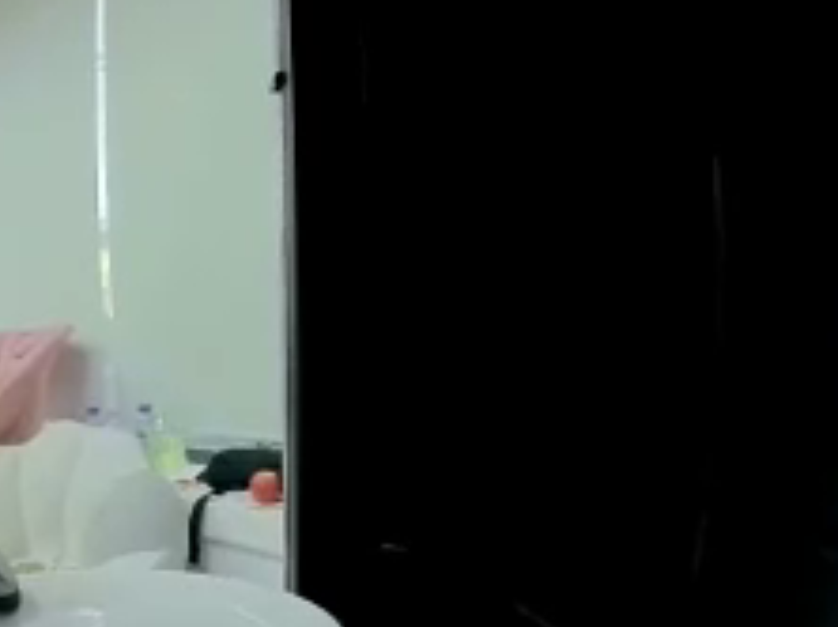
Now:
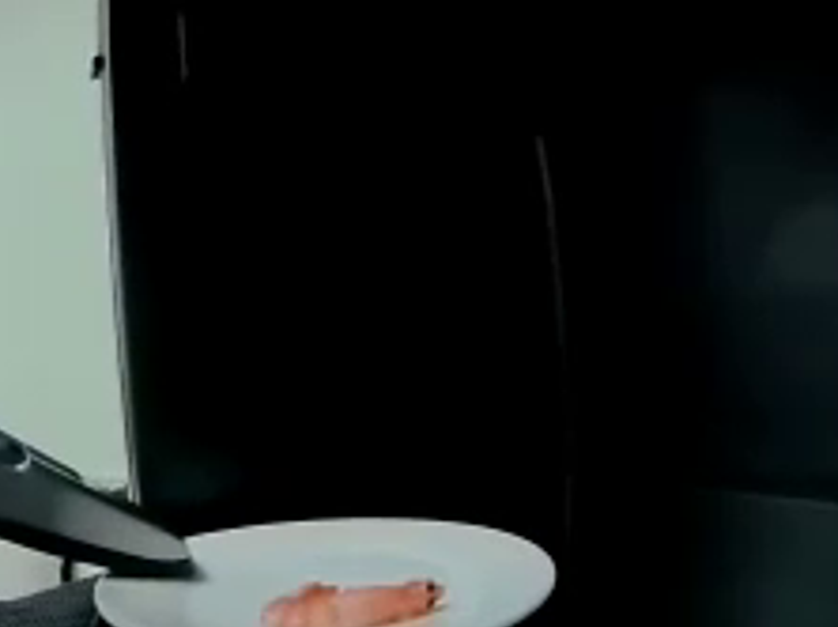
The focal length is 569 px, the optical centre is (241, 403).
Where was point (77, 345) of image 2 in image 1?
[224, 304]
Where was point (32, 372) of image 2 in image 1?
[179, 326]
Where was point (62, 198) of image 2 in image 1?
[217, 158]
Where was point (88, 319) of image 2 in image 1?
[237, 279]
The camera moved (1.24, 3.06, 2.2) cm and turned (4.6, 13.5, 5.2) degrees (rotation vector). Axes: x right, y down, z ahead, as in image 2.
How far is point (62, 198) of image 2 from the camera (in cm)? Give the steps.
In image 1: (217, 158)
Lens distortion: too large to triangulate
Depth by eye ~ 151.1 cm
